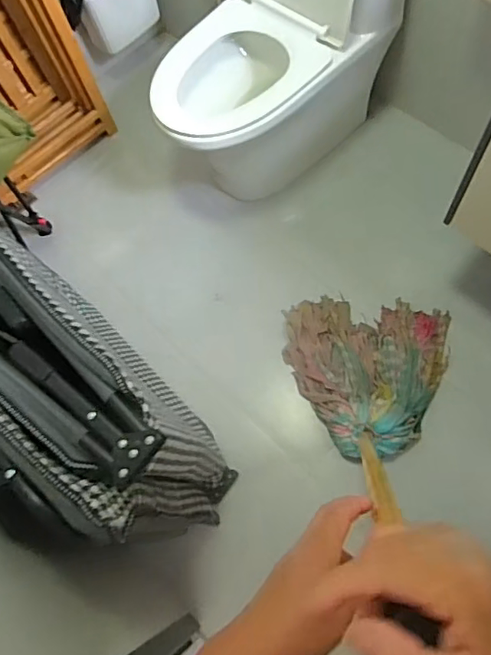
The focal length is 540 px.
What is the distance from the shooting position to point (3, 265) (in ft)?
2.712

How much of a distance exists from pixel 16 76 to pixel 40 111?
0.137m

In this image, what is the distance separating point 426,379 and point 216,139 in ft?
2.619

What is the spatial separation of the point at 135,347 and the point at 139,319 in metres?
0.093

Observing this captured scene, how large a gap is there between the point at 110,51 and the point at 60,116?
0.282 m

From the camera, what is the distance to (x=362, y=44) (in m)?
1.306

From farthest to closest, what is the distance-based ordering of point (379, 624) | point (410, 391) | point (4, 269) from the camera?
point (410, 391) → point (4, 269) → point (379, 624)

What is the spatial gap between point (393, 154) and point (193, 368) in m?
0.839

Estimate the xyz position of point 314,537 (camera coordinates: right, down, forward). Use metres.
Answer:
(0.053, 0.158, 0.436)

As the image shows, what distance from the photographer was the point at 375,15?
127.2 cm

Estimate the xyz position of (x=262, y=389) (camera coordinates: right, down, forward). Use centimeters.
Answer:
(4.4, 15.2, 141.7)

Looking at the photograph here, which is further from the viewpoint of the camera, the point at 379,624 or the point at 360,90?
the point at 360,90

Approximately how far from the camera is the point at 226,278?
157.3 cm

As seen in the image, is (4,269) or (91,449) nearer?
(91,449)

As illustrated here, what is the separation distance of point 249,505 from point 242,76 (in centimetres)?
113.5

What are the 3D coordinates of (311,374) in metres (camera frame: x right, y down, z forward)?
(0.167, 0.111, 1.382)

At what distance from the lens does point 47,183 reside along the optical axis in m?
1.687

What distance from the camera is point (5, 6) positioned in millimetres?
1414

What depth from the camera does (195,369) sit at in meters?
1.467

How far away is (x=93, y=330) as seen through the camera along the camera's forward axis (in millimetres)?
1421

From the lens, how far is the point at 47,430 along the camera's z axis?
752 mm

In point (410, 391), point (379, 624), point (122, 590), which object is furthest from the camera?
point (410, 391)

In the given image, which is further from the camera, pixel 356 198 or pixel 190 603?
pixel 356 198
